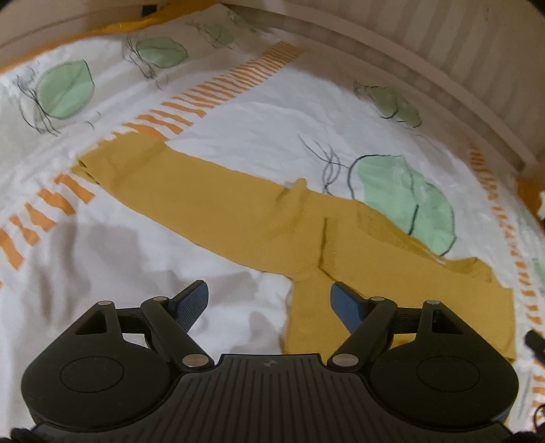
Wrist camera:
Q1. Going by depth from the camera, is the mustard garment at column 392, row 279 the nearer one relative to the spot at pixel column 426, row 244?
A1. yes

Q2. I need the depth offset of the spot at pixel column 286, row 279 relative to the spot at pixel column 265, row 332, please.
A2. 1.5 inches

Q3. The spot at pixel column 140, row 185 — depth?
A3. 9.8 inches

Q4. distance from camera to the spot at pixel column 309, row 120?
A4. 18.4 inches

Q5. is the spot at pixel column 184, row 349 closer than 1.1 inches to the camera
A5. no

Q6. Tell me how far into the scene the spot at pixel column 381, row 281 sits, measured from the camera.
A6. 10.0 inches

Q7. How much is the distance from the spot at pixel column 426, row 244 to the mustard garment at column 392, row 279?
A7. 4.8 inches

